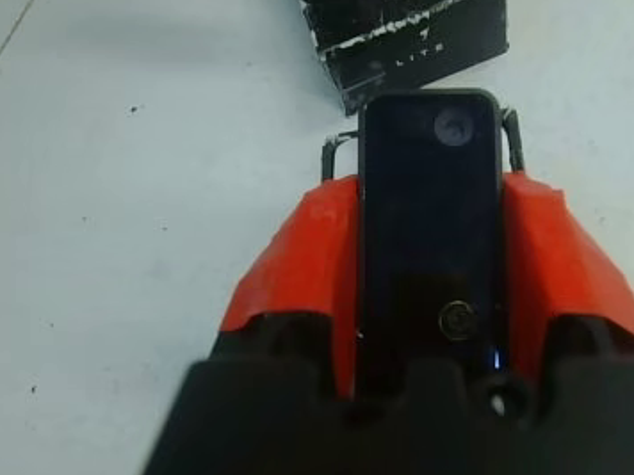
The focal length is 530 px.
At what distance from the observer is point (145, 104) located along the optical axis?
18.8cm

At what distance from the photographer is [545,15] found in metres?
0.151

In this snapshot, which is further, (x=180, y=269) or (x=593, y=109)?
(x=180, y=269)

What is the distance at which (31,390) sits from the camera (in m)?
0.155

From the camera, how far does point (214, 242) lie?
156 mm

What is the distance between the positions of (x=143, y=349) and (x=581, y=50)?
0.145 metres

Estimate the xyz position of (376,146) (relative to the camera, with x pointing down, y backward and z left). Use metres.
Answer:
(-0.018, -0.104, -0.012)

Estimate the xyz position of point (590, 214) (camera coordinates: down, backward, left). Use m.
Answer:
(-0.006, -0.122, -0.067)

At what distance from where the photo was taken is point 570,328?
0.222 feet

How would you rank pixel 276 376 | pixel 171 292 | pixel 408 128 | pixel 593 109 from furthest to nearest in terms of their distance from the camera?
pixel 171 292 > pixel 593 109 > pixel 408 128 > pixel 276 376

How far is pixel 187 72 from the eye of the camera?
189mm

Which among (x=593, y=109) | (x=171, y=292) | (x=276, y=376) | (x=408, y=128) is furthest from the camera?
(x=171, y=292)

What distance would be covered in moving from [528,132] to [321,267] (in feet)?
0.276

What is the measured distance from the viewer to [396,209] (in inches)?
4.03

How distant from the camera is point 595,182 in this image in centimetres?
12.5

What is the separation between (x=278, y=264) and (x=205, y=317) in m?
0.066

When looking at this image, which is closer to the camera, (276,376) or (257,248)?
(276,376)

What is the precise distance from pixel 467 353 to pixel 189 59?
143 mm

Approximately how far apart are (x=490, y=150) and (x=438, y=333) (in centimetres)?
3.7

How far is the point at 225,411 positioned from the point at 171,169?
0.408ft

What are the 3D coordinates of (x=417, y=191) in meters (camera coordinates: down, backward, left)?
(-0.009, -0.102, -0.019)

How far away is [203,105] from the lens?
180 millimetres

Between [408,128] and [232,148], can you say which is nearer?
[408,128]
